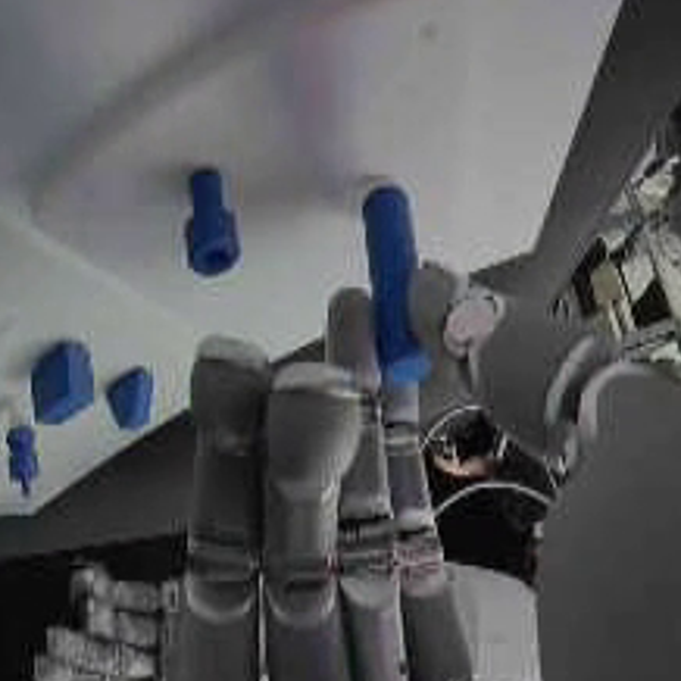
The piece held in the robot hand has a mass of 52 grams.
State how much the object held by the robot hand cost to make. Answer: The photo doesn't show what the held object cost to make, so I can't tell.
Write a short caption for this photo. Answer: A robotic hand grips a long piece near a pale surface where several other small pieces sit.
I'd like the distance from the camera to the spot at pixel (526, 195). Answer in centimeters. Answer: The camera is 17.5 cm from the spot at pixel (526, 195).
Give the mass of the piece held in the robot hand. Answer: The piece held in the robot hand has a mass of 52 grams.
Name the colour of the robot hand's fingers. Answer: The robot hand's fingers are grey.
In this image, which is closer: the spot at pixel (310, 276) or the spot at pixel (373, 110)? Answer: That's the spot at pixel (373, 110).
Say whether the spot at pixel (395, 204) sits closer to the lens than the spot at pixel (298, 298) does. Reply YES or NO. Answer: YES
